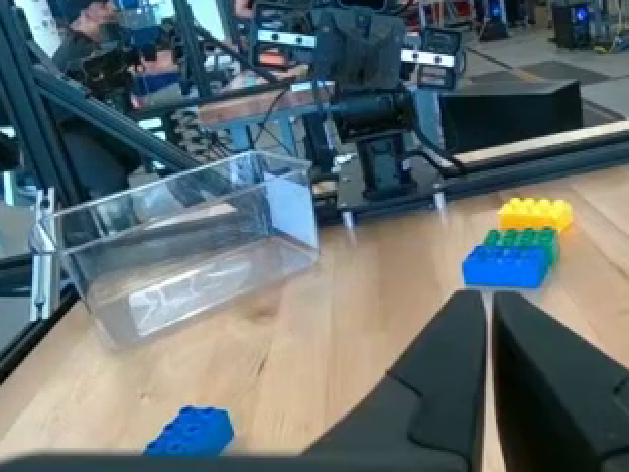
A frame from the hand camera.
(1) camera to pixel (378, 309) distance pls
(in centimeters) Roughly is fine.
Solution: Looking through the camera, pixel (378, 309) is about 54 cm away.
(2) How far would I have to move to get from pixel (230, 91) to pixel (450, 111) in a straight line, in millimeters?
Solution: The distance separating pixel (230, 91) and pixel (450, 111) is roughly 1093 mm.
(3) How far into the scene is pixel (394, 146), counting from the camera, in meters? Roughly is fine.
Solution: Pixel (394, 146) has a depth from the camera of 0.75 m.
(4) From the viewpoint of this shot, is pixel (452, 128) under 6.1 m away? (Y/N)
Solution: Y
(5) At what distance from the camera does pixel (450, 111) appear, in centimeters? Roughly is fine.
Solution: The range from the camera to pixel (450, 111) is 279 cm.
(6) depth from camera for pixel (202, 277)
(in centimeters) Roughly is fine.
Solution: Seen from the camera, pixel (202, 277) lies at a depth of 63 cm.
